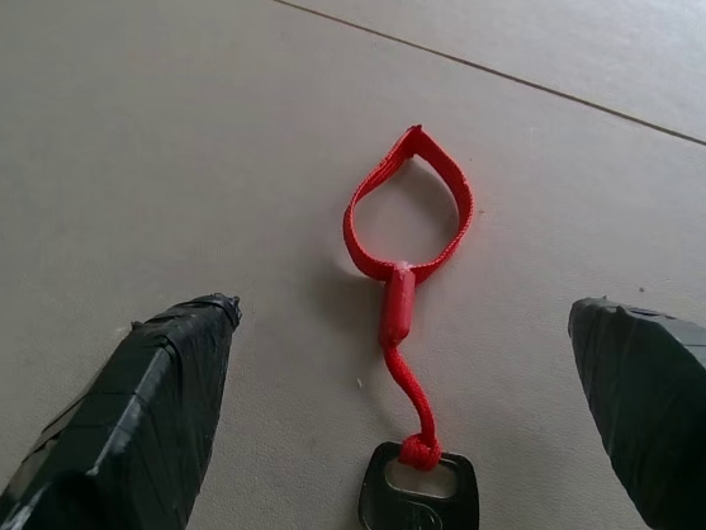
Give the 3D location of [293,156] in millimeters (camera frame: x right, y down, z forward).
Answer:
(-19, -34, 157)

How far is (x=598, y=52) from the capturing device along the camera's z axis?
195 mm

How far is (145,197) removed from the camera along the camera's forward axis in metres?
0.146

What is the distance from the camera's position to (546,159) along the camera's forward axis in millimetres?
164

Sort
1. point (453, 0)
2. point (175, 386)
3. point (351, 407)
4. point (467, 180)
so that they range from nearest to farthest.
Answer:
1. point (175, 386)
2. point (351, 407)
3. point (467, 180)
4. point (453, 0)

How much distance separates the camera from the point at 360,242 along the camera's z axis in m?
0.140

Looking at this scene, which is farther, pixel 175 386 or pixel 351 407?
pixel 351 407

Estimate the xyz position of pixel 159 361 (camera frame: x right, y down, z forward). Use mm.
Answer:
(-26, 13, 67)

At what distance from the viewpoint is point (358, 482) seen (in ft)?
0.348

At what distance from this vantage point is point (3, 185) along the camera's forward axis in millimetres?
144

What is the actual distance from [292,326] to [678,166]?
0.458 ft

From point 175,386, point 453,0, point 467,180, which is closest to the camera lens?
point 175,386

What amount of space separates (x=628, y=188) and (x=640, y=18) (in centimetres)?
9.8

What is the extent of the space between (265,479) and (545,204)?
111mm

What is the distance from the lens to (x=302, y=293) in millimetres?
131

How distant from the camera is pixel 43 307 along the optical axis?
0.126 metres

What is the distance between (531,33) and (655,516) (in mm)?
181

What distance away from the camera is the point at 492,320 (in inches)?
5.07

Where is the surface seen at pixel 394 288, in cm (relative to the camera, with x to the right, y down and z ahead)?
(1.0, 0.6, 12.0)

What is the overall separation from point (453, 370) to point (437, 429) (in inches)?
0.58

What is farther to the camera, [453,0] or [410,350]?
[453,0]
